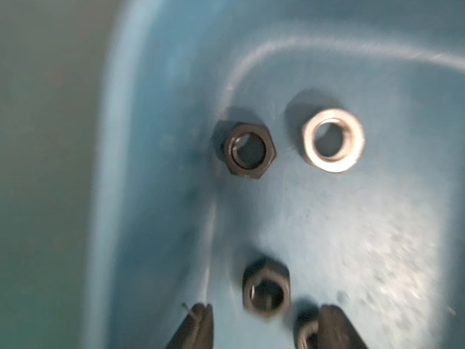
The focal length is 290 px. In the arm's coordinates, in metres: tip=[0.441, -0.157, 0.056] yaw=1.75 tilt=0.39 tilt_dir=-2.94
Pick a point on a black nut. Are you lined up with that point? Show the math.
Black nut: at (267, 295)
Spot straight below the gripper: (267, 276)
Gap right in the picture ≈ -0.001 m
Gap up in the picture ≈ -0.009 m
Picture right, in the arm's axes = (cos(yaw), sin(yaw)) = (cos(1.75), sin(1.75)) = (-0.178, 0.984)
Picture up, in the arm's axes = (-sin(yaw), cos(yaw)) = (-0.984, -0.178)
Move = gap right × picture right + gap up × picture up = -0.001 × (-0.178, 0.984) + (-0.009) × (-0.984, -0.178) = (0.009, 0.001) m
New position = tip + move = (0.441, -0.157) + (0.009, 0.001) = (0.450, -0.156) m
Length of the move = √(0.009² + 0.001²) = 0.009 m
Lined up (within 0.02 m)? 0.009 < 0.02, so yes
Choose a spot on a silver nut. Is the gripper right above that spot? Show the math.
Silver nut: at (334, 139)
Spot straight below the gripper: (267, 276)
Gap right in the picture ≈ 0.028 m
Gap up in the picture ≈ 0.055 m
Picture right, in the arm's axes = (cos(yaw), sin(yaw)) = (cos(1.75), sin(1.75)) = (-0.178, 0.984)
Picture up, in the arm's axes = (-sin(yaw), cos(yaw)) = (-0.984, -0.178)
Move = gap right × picture right + gap up × picture up = 0.028 × (-0.178, 0.984) + 0.055 × (-0.984, -0.178) = (-0.059, 0.018) m
New position = tip + move = (0.441, -0.157) + (-0.059, 0.018) = (0.382, -0.139) m
Length of the move = √((-0.059)² + 0.018²) = 0.062 m
Lined up (within 0.02 m)? 0.062 ≥ 0.02, so no
